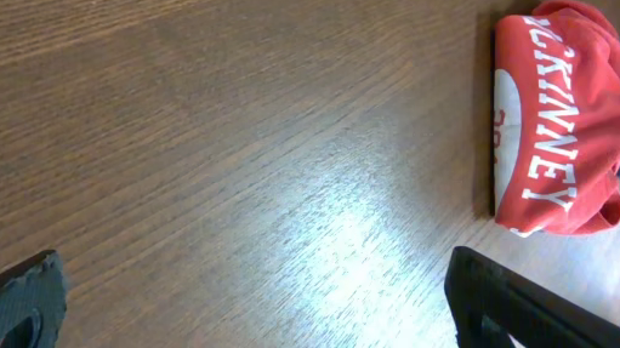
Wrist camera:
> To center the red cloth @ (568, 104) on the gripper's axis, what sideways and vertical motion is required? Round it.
29 cm to the right; 7 cm down
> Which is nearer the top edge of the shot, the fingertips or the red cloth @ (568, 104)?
the red cloth @ (568, 104)
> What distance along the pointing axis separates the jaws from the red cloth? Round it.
27 cm
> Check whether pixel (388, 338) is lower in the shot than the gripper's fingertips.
yes
